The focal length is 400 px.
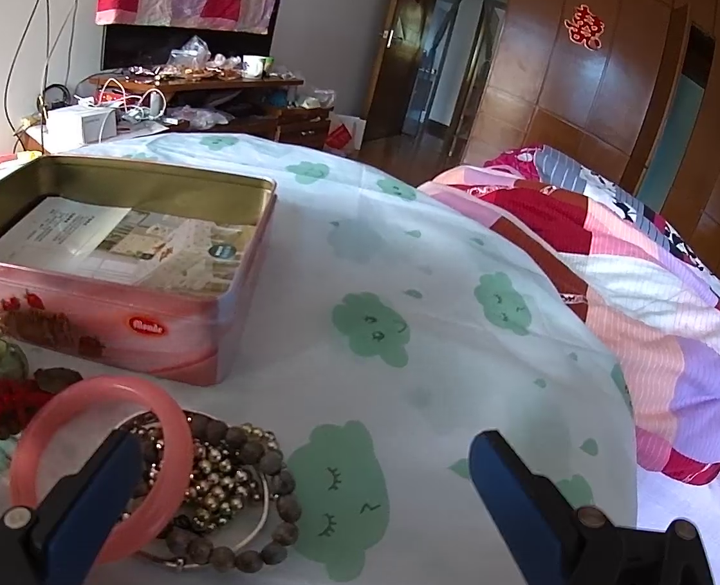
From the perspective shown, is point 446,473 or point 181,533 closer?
point 181,533

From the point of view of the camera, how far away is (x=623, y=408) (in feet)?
0.753

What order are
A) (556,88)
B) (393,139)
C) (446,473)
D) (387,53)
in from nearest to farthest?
(446,473) < (556,88) < (387,53) < (393,139)

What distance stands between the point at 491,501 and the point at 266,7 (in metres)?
2.057

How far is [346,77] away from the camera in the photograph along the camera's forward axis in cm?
259.9

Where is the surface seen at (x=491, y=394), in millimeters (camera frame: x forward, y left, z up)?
(207, -75, -55)

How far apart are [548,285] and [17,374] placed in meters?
0.390

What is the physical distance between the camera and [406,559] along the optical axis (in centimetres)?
12.1

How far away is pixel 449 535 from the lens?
0.133 meters

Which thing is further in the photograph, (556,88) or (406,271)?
(556,88)

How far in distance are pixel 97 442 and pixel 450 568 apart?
14.9 centimetres

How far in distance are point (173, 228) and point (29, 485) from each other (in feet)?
0.681

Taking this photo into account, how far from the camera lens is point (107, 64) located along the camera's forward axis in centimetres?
104.4

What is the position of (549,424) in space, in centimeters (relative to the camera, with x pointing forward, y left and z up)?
(19.4, -10.9, -7.1)

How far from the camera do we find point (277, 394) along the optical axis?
17.3 cm

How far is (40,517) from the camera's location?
0.161ft

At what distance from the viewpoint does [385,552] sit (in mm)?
123

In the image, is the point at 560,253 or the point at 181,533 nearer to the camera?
the point at 181,533

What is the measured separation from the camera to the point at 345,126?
2632 millimetres

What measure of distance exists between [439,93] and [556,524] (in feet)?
17.440

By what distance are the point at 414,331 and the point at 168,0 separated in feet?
5.195

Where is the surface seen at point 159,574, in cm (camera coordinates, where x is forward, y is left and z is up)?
(9.3, 6.3, -9.3)

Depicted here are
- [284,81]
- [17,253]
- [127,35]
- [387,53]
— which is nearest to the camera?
[17,253]
